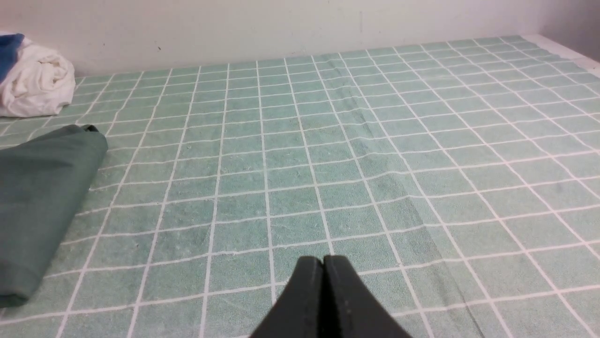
<question>Find the distance between the surface at x=507, y=150 and the camera.
(1) 16.4 cm
(2) 27.4 cm
(3) 45.8 cm
(4) 76.7 cm</question>
<answer>(3)</answer>
<question>the surface at x=407, y=129 further from lens than the surface at x=82, y=37
(1) Yes
(2) No</question>
<answer>(2)</answer>
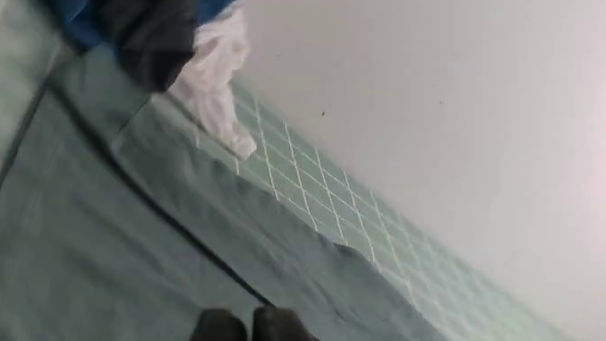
<question>Find the distance between the surface at x=281, y=15 and the camera.
(1) 327.9 cm
(2) 82.2 cm
(3) 164.2 cm</question>
<answer>(2)</answer>
<question>the surface at x=143, y=166 further from lens than the surface at x=19, y=304
(1) Yes
(2) No</question>
<answer>(1)</answer>
